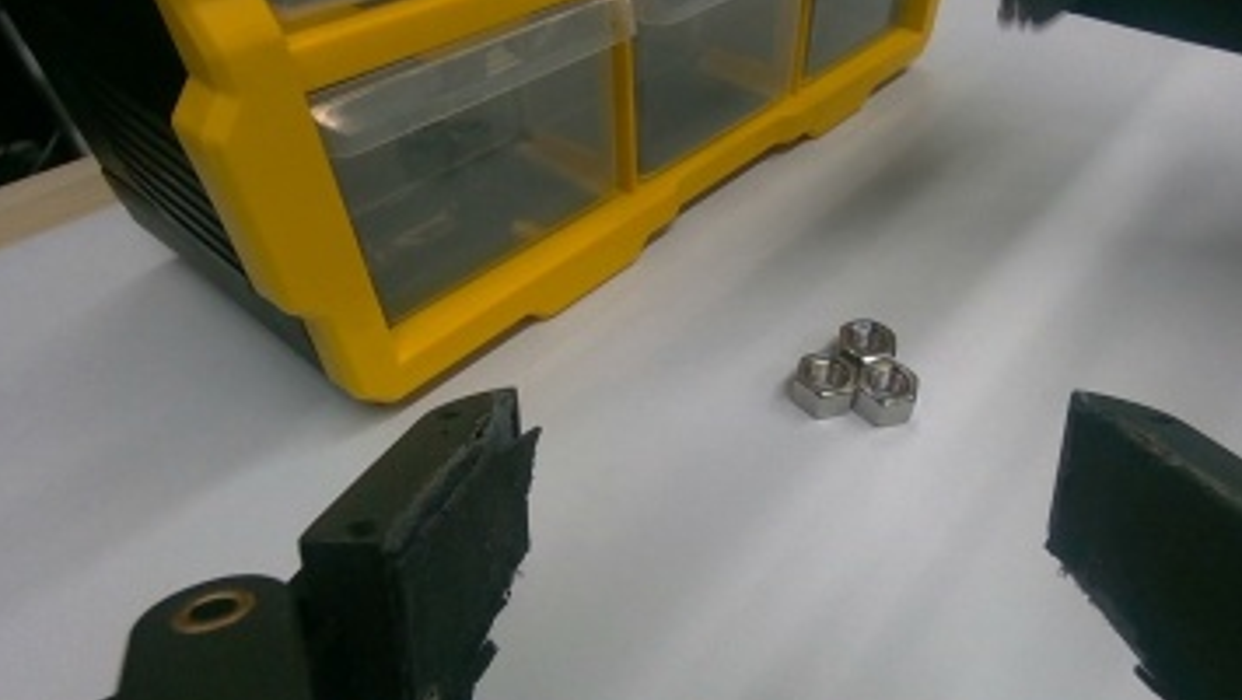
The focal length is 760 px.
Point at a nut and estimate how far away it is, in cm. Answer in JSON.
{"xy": [886, 379], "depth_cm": 26.6}
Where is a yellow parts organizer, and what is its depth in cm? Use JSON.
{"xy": [453, 134], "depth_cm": 23.3}
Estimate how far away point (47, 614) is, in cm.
20.4
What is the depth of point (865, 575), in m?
0.225
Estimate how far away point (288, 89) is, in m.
0.176
